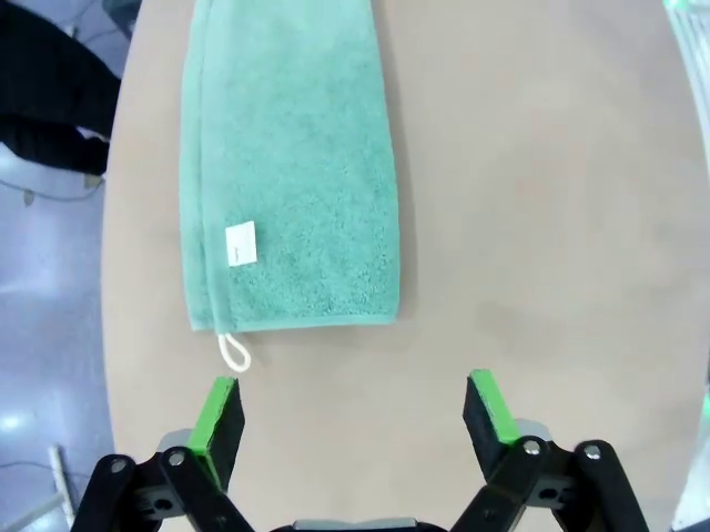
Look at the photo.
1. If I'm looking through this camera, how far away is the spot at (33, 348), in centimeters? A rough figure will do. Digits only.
135
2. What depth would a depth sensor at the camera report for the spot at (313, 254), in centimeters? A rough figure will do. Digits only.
31
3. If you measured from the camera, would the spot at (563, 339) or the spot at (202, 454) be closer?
spot at (202, 454)
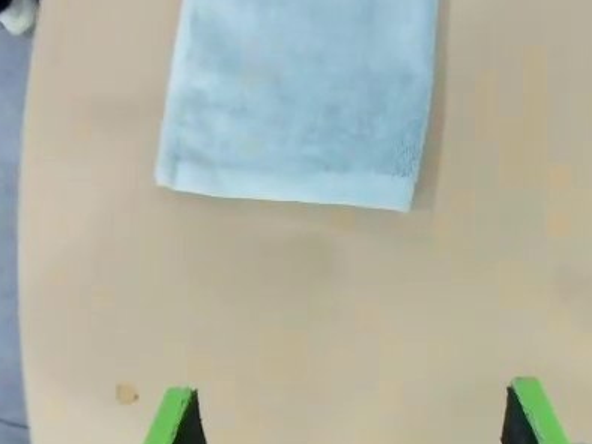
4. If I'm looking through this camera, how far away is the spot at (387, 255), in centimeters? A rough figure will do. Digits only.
33
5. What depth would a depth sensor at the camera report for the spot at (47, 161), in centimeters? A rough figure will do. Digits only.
38
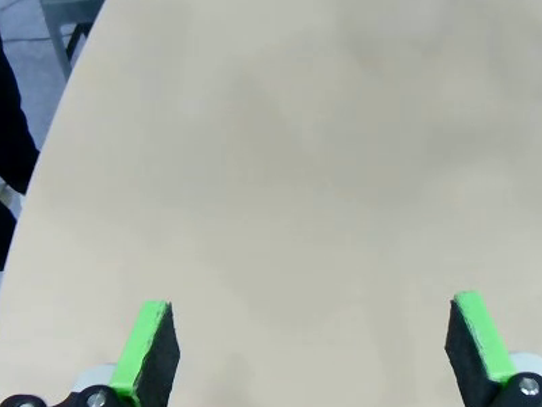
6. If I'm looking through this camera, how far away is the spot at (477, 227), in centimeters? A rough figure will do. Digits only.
36
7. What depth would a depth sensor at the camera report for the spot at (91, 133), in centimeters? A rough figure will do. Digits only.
42
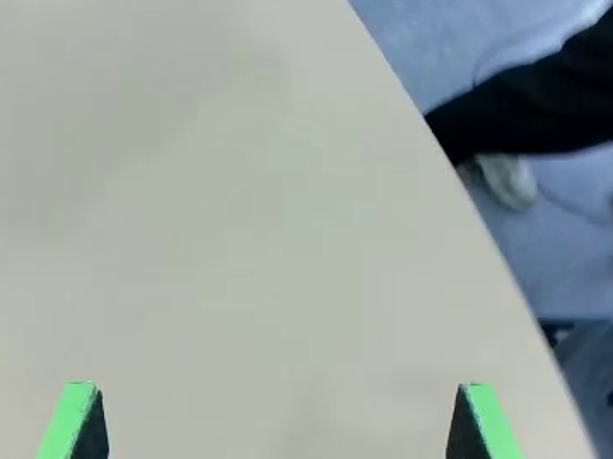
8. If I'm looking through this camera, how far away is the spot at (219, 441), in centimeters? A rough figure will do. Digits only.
39
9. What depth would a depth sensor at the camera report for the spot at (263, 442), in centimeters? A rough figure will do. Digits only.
40
